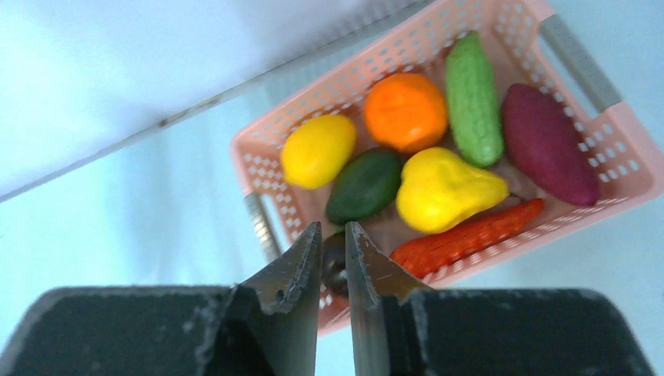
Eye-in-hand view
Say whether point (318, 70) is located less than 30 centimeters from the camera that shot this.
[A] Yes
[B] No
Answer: B
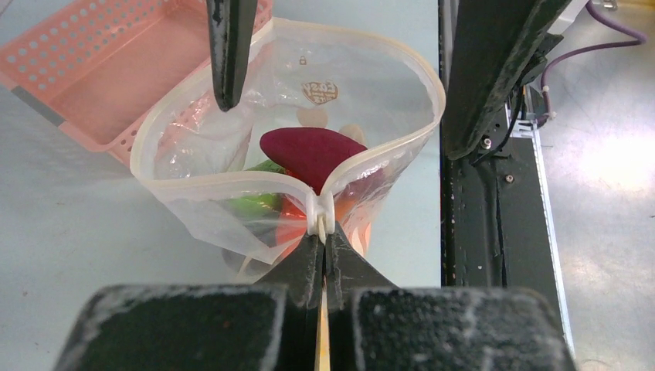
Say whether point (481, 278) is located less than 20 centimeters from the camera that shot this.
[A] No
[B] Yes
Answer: A
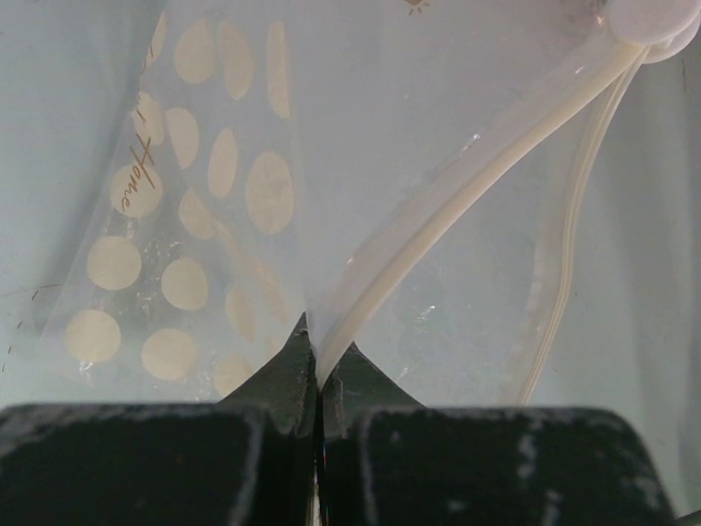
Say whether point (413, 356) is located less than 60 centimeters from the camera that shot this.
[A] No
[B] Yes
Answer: B
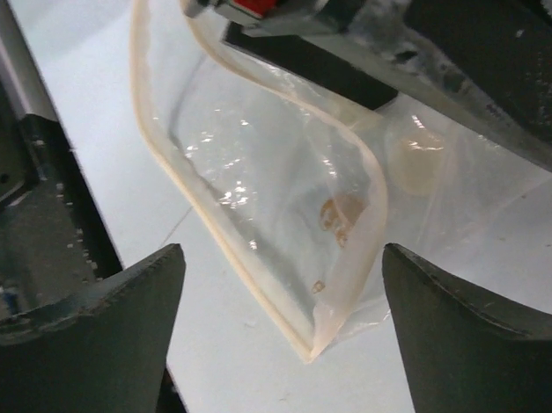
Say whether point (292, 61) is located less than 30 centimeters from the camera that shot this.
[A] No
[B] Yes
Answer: B
